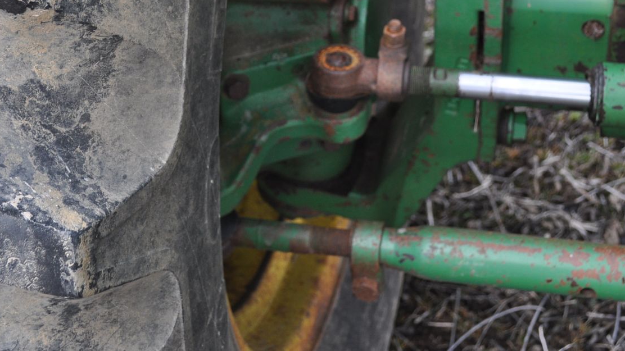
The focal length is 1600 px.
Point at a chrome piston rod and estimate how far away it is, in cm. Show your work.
Position in the image: (502, 87)
Opposite edges: (410, 78), (591, 95)
Apparent span = √((591 - 410)² + (95 - 78)²) = 182 px
Physical span ≈ 15.9 cm
Distance = focal length · physical span / apparent span = 1600 · 15.9 / 182 = 139.8 cm
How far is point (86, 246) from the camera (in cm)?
107.6
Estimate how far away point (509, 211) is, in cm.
193.0
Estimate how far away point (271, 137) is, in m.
1.449
